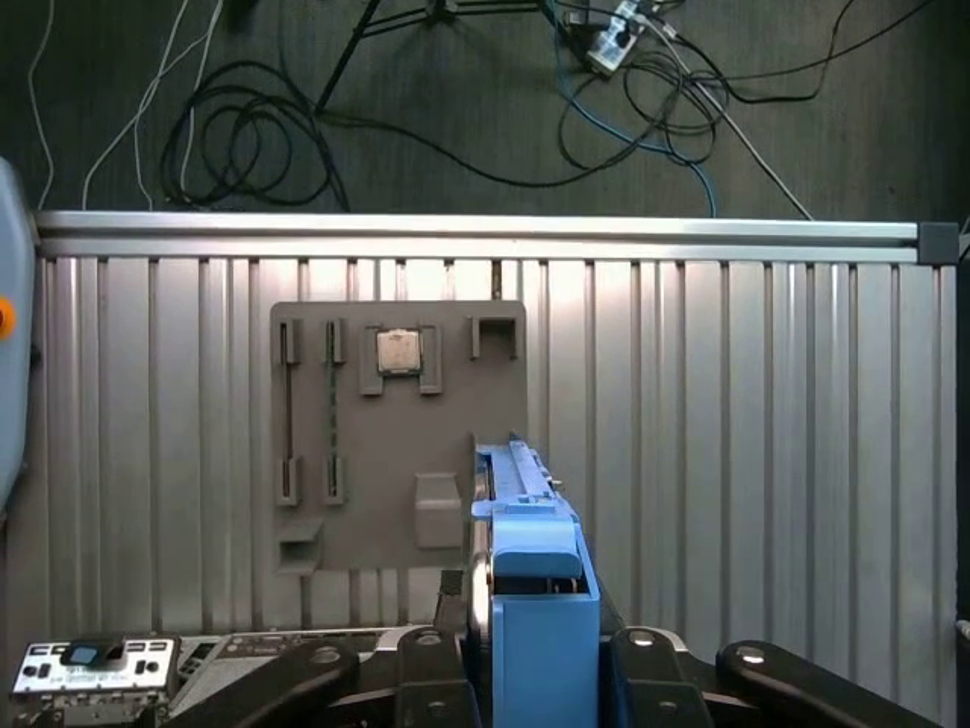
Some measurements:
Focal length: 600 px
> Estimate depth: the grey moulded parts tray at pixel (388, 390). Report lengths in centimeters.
48.6 cm
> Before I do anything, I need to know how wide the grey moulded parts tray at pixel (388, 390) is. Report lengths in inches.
7.4 in
